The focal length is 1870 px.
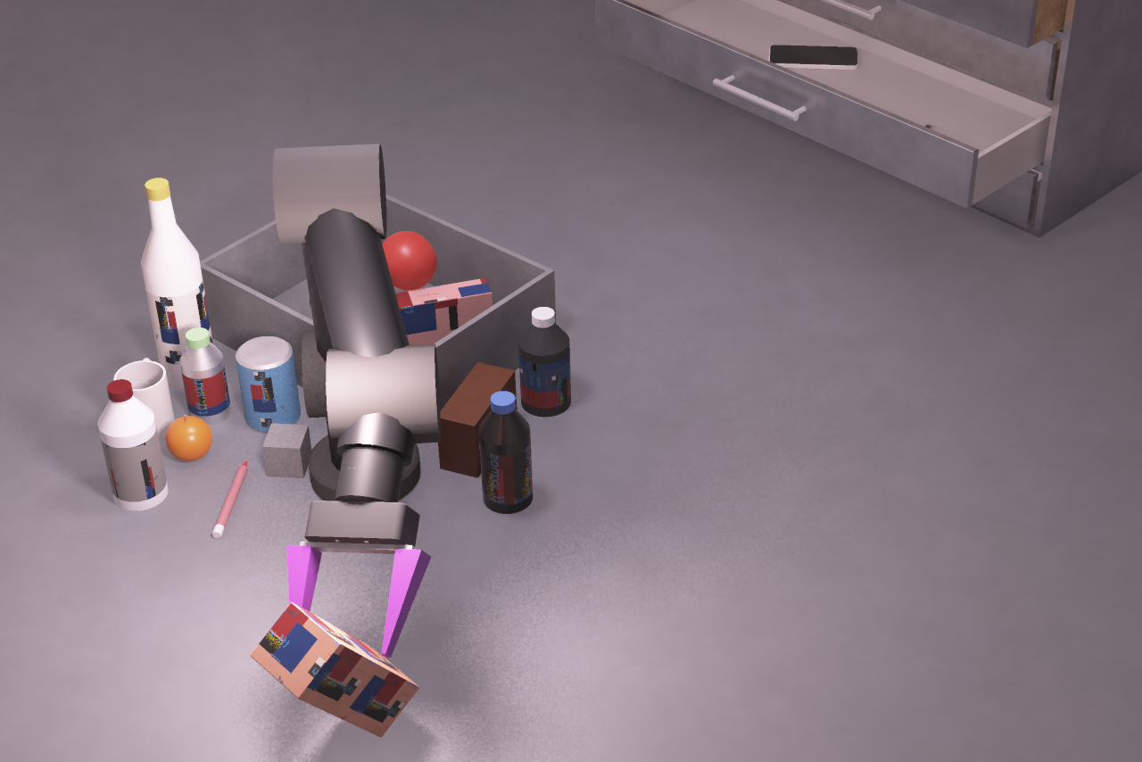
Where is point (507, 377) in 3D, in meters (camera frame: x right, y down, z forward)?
(-0.083, -0.004, 2.425)

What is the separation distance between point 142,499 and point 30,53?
1.36 metres

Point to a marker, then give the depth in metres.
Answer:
(230, 501), 2.349 metres

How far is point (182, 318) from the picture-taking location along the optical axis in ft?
8.19

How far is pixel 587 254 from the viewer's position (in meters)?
2.81

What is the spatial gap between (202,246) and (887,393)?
106.7 centimetres

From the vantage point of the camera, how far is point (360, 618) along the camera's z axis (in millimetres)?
2190

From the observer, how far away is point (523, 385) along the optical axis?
2.48 meters

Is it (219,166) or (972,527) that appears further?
(219,166)

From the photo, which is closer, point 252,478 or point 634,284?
point 252,478

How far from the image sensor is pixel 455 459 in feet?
7.84

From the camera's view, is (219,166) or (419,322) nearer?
(419,322)

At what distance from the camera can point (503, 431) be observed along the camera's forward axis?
2.27 metres

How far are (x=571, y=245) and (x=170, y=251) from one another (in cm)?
65.4

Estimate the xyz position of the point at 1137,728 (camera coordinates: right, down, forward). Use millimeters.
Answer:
(614, 377, 2028)

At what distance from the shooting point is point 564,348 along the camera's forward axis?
2.44 meters

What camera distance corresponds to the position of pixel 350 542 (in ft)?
6.50

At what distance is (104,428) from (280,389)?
24.8 centimetres
